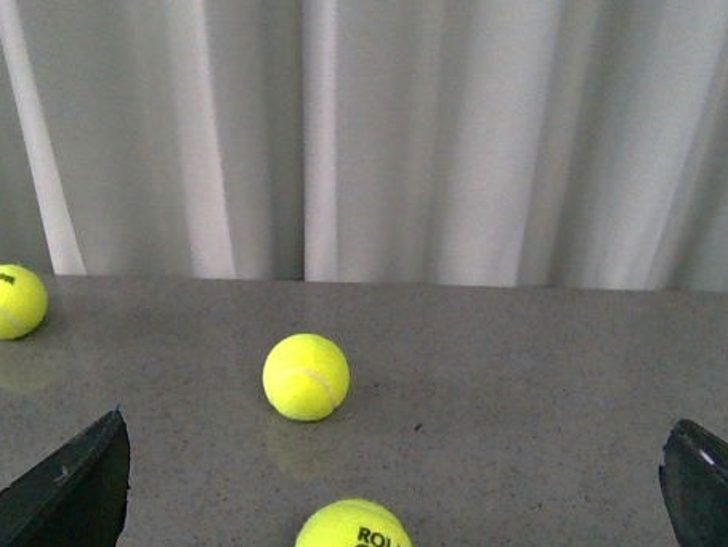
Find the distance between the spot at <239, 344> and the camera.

590 millimeters

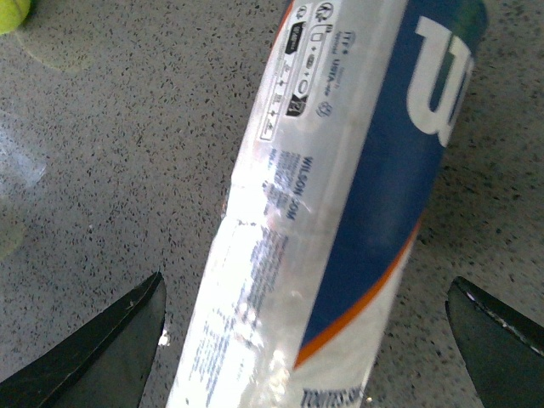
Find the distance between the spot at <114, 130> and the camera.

233 millimeters

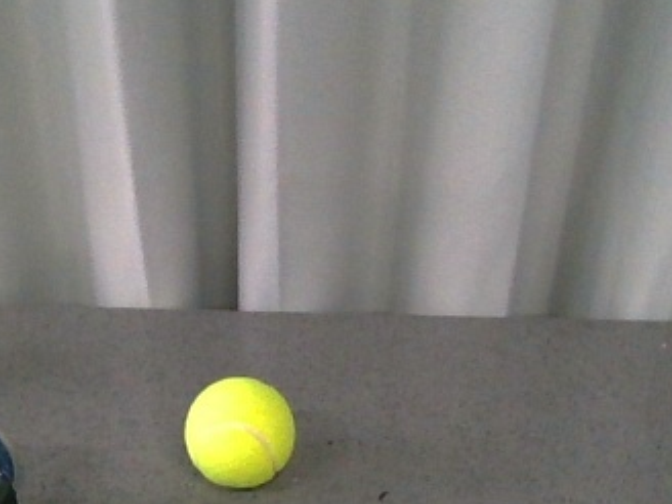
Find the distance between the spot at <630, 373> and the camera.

653 millimeters

